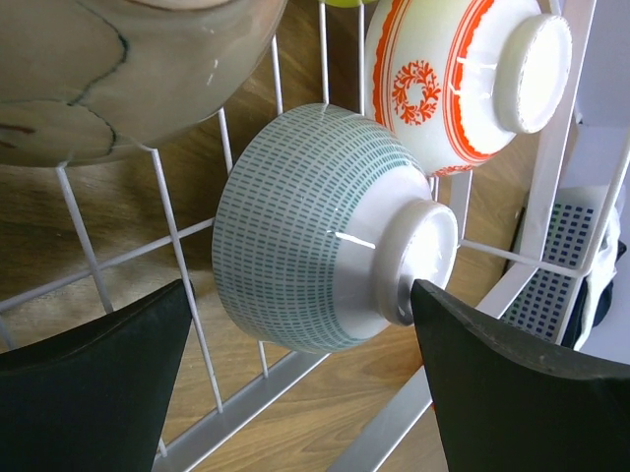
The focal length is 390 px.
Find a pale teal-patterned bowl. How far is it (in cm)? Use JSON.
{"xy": [329, 223], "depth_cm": 12.5}
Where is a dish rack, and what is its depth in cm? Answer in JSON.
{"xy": [232, 413], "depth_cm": 16.7}
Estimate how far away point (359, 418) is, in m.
0.372
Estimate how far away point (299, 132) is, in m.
0.137
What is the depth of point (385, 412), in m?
0.165
